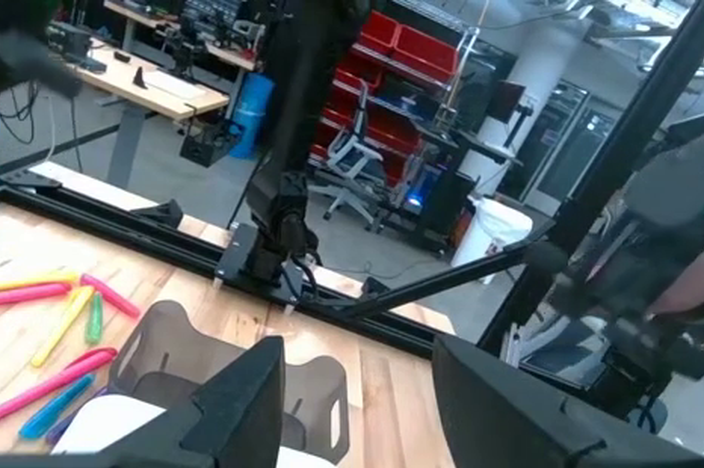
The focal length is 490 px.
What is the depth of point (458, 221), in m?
3.948
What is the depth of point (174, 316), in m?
0.470
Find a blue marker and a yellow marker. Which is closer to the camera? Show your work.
Blue marker: at (44, 420), depth ≈ 39.0 cm
Yellow marker: at (83, 293), depth ≈ 54.2 cm
Compare the depths: 39.0 < 54.2
Closer: blue marker
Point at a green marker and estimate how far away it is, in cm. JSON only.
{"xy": [94, 329], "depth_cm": 50.5}
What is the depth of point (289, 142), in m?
0.611
